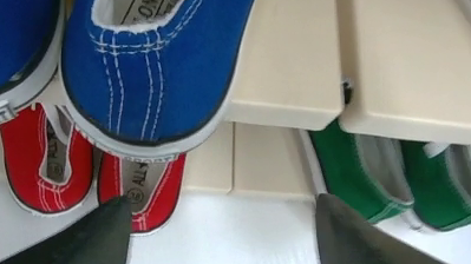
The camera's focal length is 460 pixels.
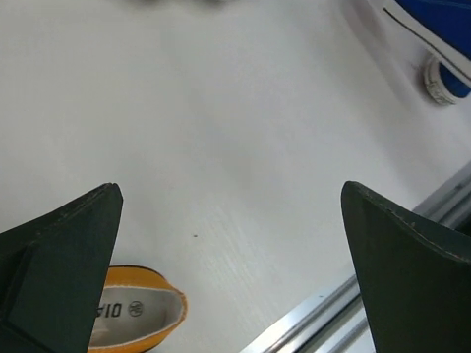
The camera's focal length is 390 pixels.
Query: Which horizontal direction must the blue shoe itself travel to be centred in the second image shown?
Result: Left
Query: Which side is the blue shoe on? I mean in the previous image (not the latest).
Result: Left
